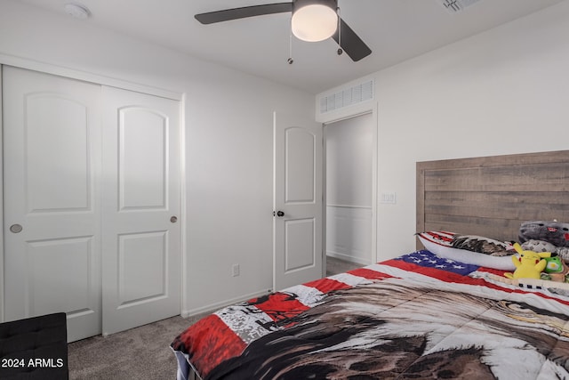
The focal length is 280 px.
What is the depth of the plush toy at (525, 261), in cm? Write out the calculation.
Edge pixels: (513, 245), (550, 256)
Actual span: about 20.9 cm
Span in pixels = sqrt((550 - 513)^2 + (256 - 245)^2) = 39 px
Distance = focal length * actual span / span in pixels = 280 * 20.9 / 39 = 150.1 cm
